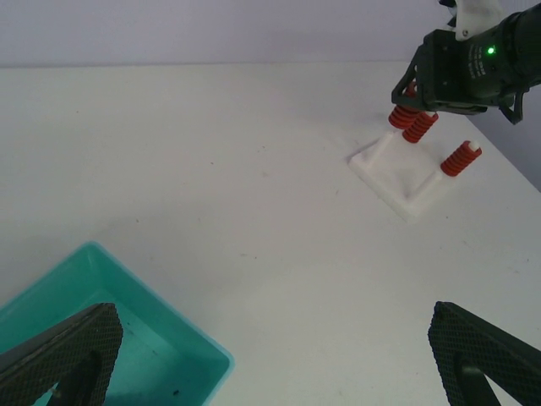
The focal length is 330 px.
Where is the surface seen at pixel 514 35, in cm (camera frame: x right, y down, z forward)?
(18.7, -13.1, 25.0)

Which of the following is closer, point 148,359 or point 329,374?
point 148,359

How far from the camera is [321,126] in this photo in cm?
50.9

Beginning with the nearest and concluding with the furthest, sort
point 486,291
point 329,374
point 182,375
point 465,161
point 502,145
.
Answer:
point 182,375
point 329,374
point 486,291
point 465,161
point 502,145

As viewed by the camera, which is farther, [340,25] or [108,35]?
[340,25]

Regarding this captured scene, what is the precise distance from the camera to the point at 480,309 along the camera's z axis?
0.392 meters

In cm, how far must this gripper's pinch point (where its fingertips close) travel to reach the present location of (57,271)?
20.6

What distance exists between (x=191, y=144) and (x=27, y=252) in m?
0.210

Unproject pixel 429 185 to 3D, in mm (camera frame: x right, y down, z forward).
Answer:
(210, -27, 431)

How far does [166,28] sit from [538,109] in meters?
0.645

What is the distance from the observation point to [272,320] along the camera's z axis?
12.59 inches

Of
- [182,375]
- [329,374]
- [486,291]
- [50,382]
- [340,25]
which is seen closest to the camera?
[50,382]

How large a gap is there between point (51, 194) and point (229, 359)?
252 millimetres

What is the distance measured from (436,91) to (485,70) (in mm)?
39

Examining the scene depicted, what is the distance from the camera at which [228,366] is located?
220 millimetres

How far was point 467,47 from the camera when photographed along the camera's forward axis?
28.9 centimetres

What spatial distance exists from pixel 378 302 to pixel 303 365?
114 millimetres

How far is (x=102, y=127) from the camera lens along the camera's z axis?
15.71 inches

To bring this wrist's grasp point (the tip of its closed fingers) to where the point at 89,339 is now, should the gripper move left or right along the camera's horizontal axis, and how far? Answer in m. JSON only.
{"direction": "left", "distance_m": 0.046}

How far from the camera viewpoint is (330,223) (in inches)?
15.97

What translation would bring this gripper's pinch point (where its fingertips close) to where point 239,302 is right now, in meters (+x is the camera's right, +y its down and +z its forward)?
(-0.029, 0.059, 0.226)

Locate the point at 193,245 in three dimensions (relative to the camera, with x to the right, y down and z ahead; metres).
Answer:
(-0.078, 0.040, 0.343)

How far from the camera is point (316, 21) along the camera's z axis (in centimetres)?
54.5

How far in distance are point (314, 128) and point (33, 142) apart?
14.21 inches

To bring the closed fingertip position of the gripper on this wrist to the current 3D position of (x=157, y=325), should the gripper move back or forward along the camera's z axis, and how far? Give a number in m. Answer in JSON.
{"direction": "forward", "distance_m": 0.174}

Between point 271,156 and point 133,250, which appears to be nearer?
point 133,250

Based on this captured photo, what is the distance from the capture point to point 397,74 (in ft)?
2.207
